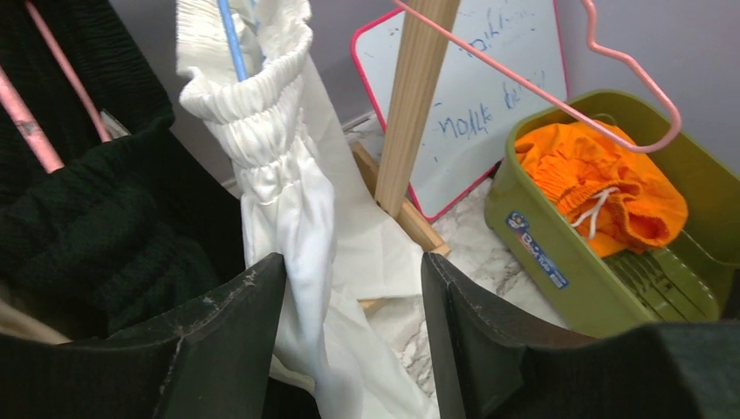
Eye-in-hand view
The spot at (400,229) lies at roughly 566mm from the camera.
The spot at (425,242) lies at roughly 553mm from the camera.
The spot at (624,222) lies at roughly 511mm from the camera.
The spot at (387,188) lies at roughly 543mm from the camera.
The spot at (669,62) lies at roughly 593mm from the camera.
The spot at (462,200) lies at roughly 649mm from the camera.
